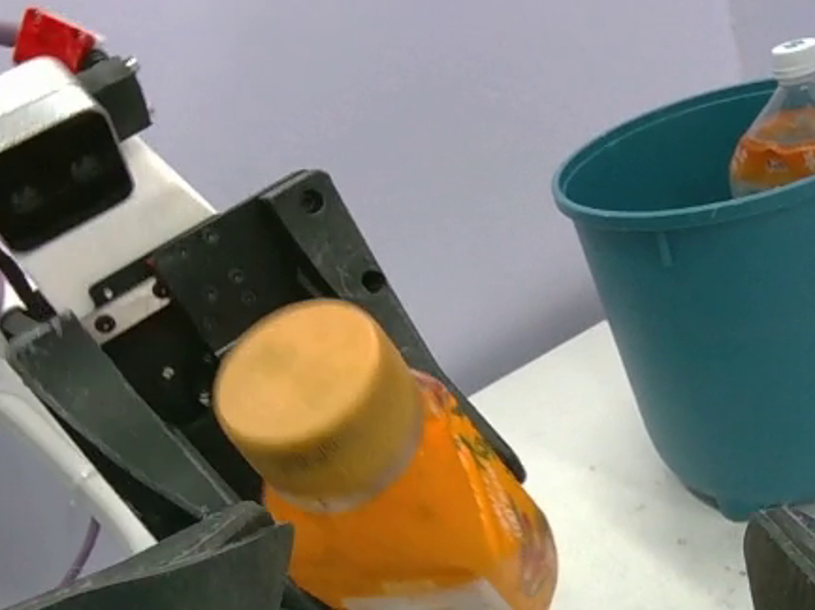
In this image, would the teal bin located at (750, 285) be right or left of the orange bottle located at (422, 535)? right
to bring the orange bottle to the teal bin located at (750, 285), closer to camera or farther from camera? farther
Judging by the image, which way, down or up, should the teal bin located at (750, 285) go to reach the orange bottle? down
